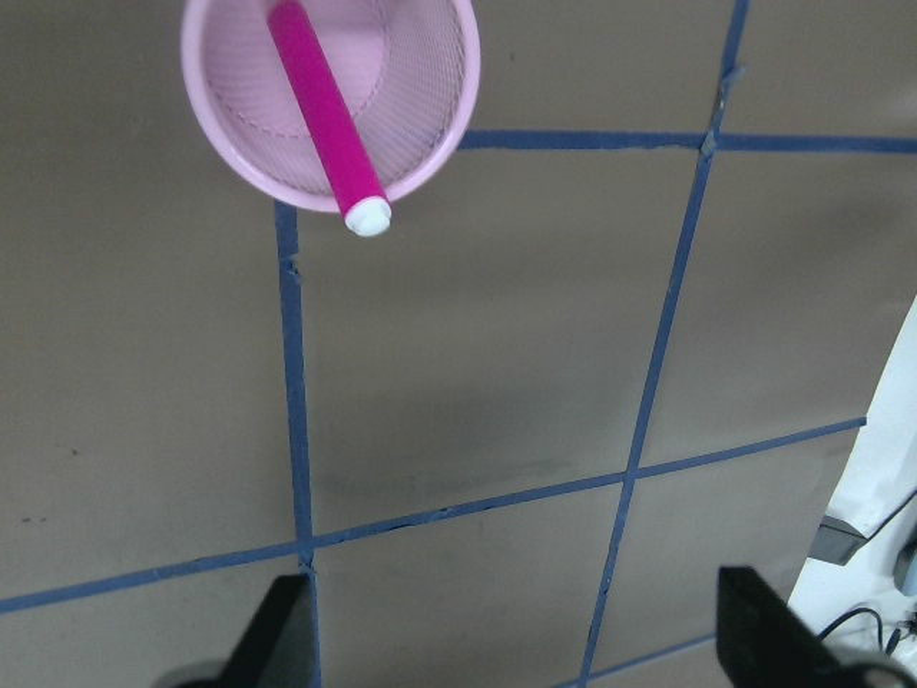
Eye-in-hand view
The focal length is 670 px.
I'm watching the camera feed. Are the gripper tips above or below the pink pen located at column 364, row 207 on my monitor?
below

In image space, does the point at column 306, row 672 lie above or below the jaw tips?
below

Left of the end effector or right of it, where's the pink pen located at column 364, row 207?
left

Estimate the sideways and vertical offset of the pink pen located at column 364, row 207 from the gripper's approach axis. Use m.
0.042m to the left, 0.094m up

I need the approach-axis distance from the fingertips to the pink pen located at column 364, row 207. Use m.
approx. 0.057m

